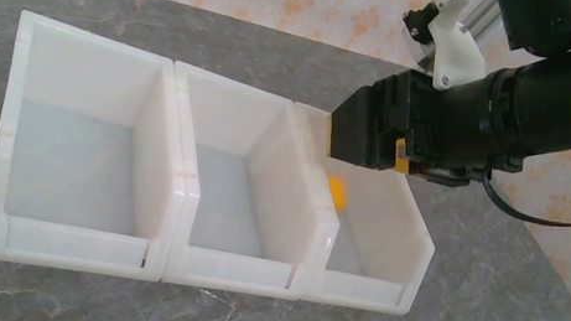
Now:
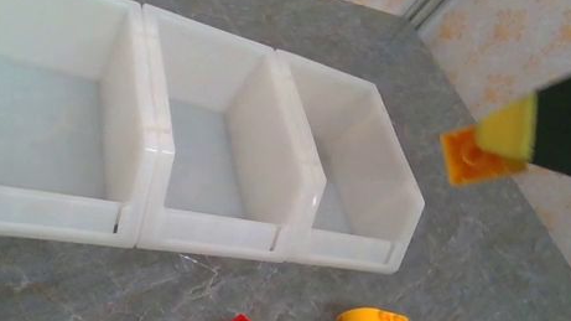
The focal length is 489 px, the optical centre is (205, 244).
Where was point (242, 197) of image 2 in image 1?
[260, 238]
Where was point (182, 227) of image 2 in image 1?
[204, 264]
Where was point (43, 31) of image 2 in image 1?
[85, 83]
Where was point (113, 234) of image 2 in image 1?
[140, 268]
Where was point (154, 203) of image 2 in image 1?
[179, 241]
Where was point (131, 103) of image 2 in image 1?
[162, 150]
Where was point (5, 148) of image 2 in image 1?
[45, 186]
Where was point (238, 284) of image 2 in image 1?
[254, 319]
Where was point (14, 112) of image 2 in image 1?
[54, 154]
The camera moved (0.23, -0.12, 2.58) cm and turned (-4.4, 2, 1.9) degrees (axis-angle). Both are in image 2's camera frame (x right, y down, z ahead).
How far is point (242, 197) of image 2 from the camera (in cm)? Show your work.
In image 1: (260, 238)
Lens distortion: small
Without the rotation = (260, 238) rotated by (4.4, -2, -1.9) degrees = (242, 199)
Disparity in y = 199 - 197 = 2 px, too small to triangulate
Depth: about 42.0 cm
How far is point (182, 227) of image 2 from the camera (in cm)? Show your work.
In image 1: (204, 264)
Lens distortion: small
Without the rotation = (204, 264) rotated by (4.4, -2, -1.9) degrees = (187, 227)
Disparity in x = 187 - 182 = 5 px, too small to triangulate
Depth: about 32.7 cm
